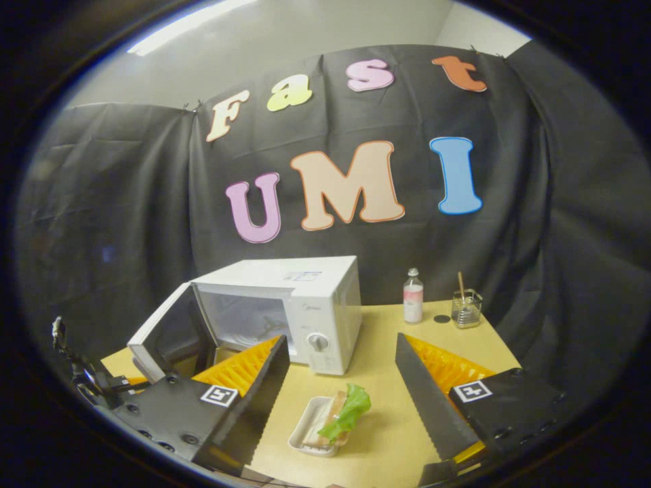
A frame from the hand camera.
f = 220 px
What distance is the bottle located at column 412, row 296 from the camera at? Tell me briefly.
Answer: 57 cm or so.
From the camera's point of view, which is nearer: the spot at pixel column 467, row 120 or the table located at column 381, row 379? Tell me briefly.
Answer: the table located at column 381, row 379
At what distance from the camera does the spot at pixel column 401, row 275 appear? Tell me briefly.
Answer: Depth: 70 cm.
